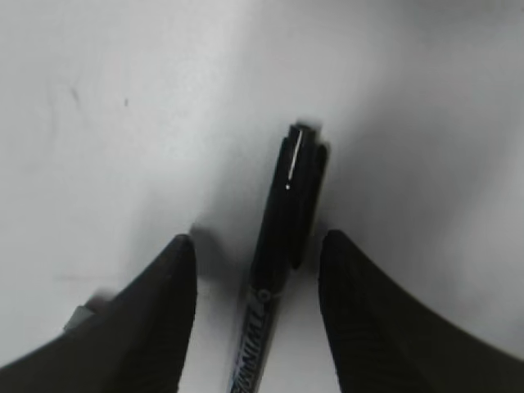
Query: How far left/right, up/down and in/out from the fingertips is the pen at column 288, row 213?
A. right: 0.008 metres, down: 0.020 metres and back: 0.004 metres B. right: 0.008 metres, up: 0.020 metres and back: 0.004 metres
Result: B
